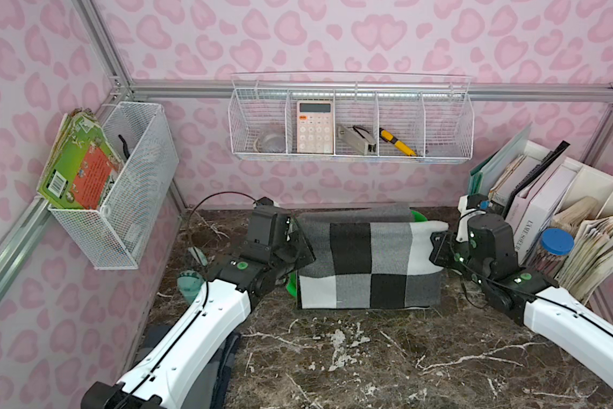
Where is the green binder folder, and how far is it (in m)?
(487, 171), 0.860 m
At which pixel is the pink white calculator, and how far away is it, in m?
(310, 138), 0.970 m
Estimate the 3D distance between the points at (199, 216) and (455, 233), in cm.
81.4
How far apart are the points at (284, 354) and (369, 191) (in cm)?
55.1
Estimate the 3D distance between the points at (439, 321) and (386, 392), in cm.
22.1
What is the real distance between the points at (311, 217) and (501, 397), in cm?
60.5
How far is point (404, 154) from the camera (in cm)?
98.8
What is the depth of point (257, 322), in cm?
99.0
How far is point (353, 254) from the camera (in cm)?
83.9
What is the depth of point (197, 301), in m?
0.530
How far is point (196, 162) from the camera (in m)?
1.160
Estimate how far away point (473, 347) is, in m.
0.939
